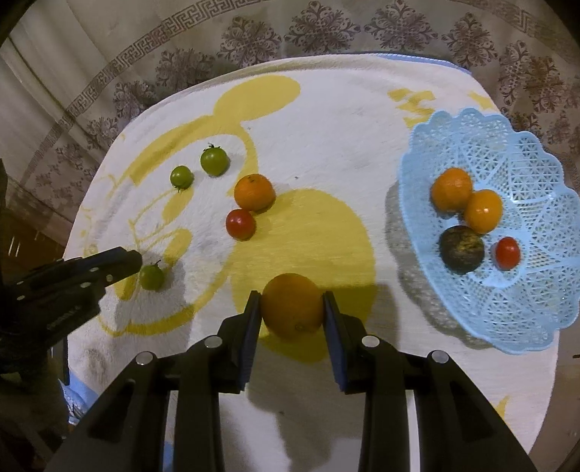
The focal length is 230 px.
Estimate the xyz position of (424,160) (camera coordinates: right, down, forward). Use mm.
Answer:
(114, -64, 167)

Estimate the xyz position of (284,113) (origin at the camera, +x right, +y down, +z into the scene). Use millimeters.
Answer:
(-7, -166, 286)

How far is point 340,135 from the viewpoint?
0.244 meters

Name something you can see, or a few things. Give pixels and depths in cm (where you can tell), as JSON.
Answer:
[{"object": "towel", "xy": [330, 143], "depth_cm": 24.4}, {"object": "basket", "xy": [557, 295]}]

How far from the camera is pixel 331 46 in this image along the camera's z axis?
351 mm

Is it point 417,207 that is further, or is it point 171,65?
point 171,65

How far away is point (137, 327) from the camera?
0.224 meters

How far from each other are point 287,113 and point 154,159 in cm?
22.8

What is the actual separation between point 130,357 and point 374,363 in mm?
291

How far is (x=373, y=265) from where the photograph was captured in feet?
0.601

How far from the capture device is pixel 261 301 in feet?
0.377

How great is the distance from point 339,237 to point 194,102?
386 mm

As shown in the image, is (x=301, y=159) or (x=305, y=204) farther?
(x=301, y=159)

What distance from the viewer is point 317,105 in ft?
0.903

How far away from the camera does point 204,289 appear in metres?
0.220

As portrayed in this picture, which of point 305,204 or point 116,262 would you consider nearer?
point 116,262

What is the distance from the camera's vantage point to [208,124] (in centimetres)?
32.3

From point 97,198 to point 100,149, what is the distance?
0.307 metres
